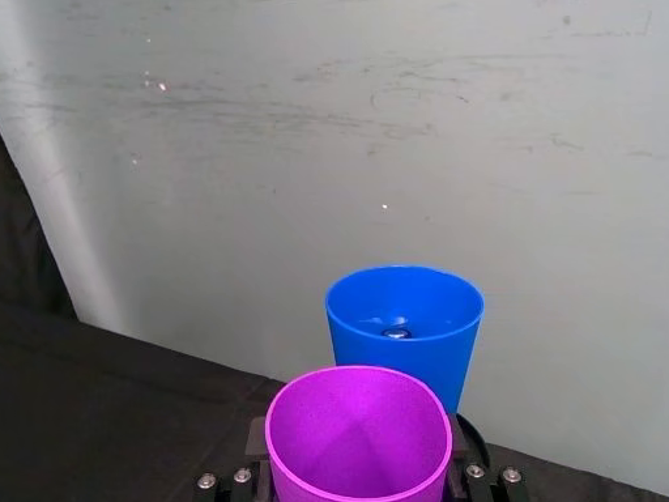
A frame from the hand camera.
<question>How far back from the lens is the surface at <131, 66>?</question>
<answer>The surface at <131, 66> sits 0.707 m from the camera.</answer>
<question>How far back from the lens is the blue cup at <403, 324>?</question>
<answer>The blue cup at <403, 324> sits 0.229 m from the camera.</answer>
<question>How far back from the lens is the surface at <135, 217>?</question>
<answer>The surface at <135, 217> sits 0.843 m from the camera.</answer>
<question>How far back from the lens is the surface at <32, 217>?</question>
<answer>The surface at <32, 217> sits 0.805 m from the camera.</answer>
